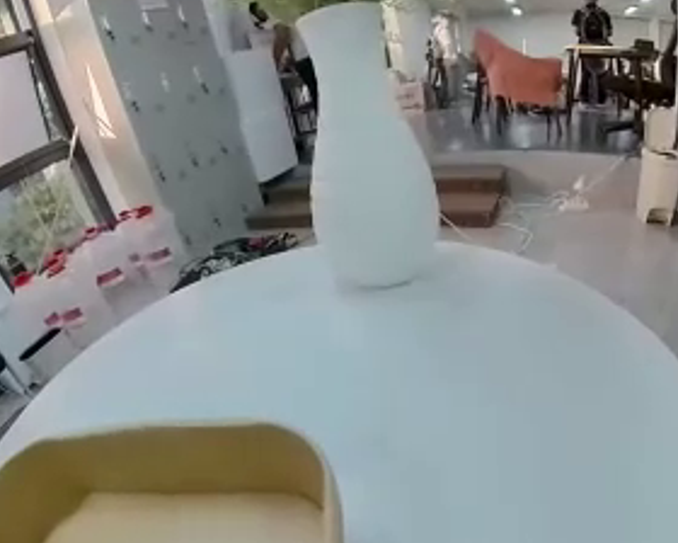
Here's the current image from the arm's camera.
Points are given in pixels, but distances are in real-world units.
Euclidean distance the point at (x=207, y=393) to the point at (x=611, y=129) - 3.25m
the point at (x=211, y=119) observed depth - 2.47m
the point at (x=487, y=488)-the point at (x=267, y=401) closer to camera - the point at (x=487, y=488)
